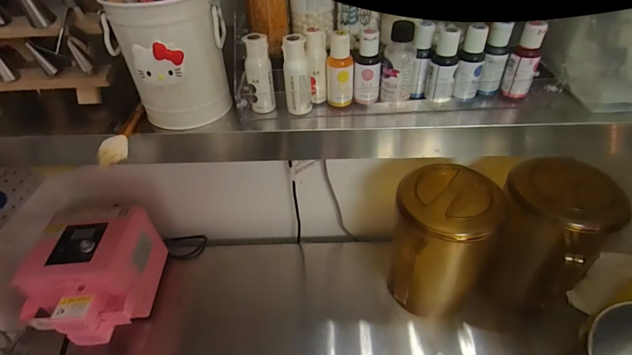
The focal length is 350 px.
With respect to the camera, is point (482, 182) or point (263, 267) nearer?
point (482, 182)

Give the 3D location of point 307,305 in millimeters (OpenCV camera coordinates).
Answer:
(-25, 379, 1028)

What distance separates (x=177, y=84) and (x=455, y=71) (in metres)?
0.256

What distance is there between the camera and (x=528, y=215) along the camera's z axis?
0.610m

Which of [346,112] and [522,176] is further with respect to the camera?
[522,176]

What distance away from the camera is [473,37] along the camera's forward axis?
31.3 centimetres

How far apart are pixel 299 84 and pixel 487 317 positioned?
688mm

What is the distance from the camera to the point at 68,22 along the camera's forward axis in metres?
0.341

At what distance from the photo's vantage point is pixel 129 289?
0.666m

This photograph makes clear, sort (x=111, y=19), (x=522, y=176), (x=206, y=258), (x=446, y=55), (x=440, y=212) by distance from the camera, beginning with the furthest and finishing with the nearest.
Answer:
(x=206, y=258), (x=522, y=176), (x=440, y=212), (x=446, y=55), (x=111, y=19)

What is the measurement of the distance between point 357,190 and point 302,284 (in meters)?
0.364

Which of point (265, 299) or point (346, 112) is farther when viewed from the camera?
point (265, 299)

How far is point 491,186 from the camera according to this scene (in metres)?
0.586

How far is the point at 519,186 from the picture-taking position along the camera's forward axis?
620 mm

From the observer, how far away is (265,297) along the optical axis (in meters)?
1.011

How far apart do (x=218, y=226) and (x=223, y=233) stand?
1.03 inches

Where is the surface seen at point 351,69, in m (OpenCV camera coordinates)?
(0.034, -0.103, 0.331)

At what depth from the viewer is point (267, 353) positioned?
3.399ft

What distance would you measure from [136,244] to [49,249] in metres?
0.153

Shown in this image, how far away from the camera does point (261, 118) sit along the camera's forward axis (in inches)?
14.08

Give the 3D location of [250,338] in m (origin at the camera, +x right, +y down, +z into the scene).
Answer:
(-0.192, 0.475, 1.022)

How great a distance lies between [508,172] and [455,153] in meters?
0.169

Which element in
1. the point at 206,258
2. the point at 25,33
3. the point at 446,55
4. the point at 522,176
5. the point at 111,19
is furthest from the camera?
the point at 206,258
